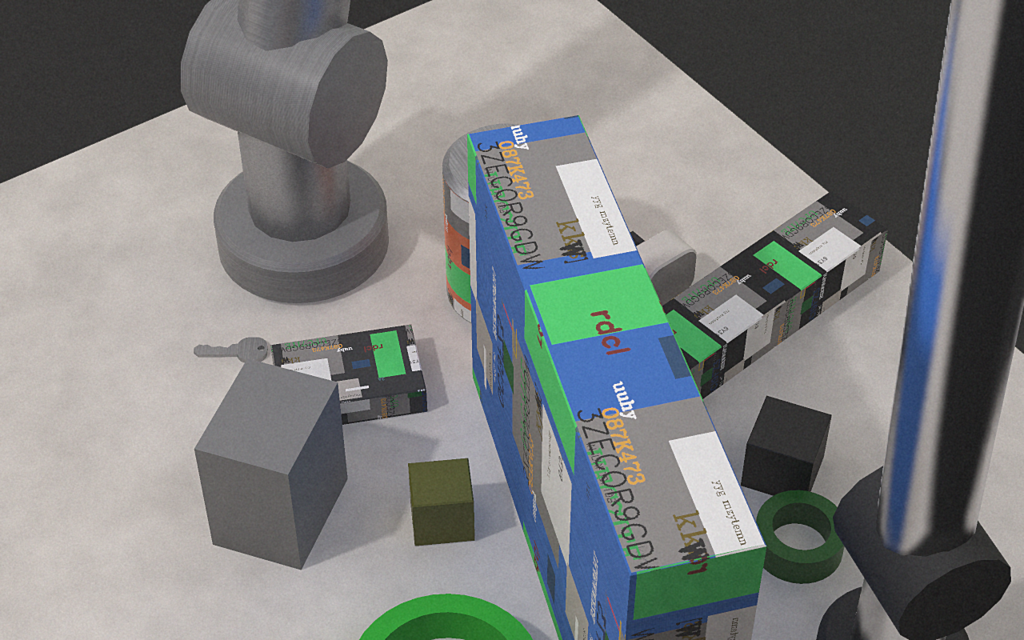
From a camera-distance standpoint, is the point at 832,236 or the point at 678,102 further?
the point at 678,102

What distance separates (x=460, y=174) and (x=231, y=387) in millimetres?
187

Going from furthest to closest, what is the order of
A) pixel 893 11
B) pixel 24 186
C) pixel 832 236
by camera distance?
pixel 893 11
pixel 24 186
pixel 832 236

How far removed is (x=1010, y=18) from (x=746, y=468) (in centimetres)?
46.4

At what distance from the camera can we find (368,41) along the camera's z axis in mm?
1077

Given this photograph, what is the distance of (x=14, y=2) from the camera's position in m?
2.809

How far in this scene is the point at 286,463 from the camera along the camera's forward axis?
38.26 inches

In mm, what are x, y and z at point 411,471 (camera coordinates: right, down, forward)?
(-55, 83, 1028)

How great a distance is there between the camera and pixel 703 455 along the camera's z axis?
834 millimetres

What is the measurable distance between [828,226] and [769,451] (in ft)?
0.605

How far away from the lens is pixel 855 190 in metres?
2.528

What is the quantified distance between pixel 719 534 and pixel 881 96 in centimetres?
195.0

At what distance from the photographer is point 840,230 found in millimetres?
1155

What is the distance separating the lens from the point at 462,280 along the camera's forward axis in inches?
44.37

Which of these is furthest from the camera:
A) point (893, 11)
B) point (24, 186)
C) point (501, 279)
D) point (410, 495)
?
point (893, 11)

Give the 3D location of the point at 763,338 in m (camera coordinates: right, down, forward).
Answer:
(0.150, 0.011, 1.121)

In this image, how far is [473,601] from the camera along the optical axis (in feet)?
3.231

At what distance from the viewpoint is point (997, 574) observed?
0.873 meters

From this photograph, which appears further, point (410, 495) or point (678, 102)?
point (678, 102)

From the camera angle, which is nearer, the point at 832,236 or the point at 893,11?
the point at 832,236

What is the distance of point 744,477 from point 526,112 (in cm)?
34.7

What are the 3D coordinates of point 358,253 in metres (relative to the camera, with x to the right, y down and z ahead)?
(-0.094, -0.041, 1.152)

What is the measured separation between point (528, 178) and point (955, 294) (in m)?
0.286
